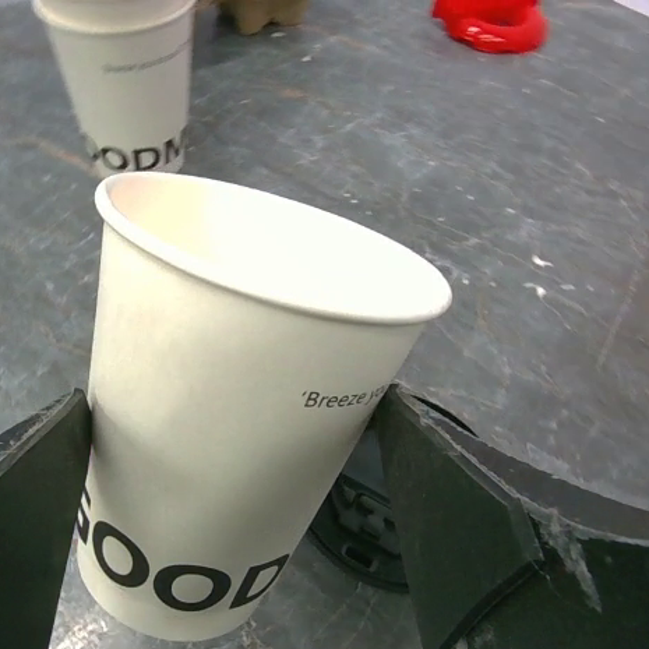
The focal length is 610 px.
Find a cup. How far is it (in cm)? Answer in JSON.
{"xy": [265, 306], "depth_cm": 10.6}
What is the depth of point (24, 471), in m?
0.10
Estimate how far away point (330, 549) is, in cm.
24.4
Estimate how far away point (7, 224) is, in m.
0.38
